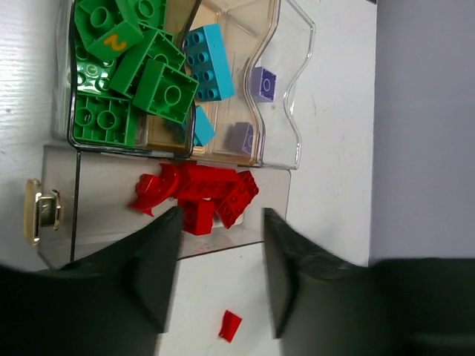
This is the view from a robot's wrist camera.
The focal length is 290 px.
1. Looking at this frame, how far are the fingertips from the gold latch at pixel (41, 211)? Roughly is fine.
11 cm
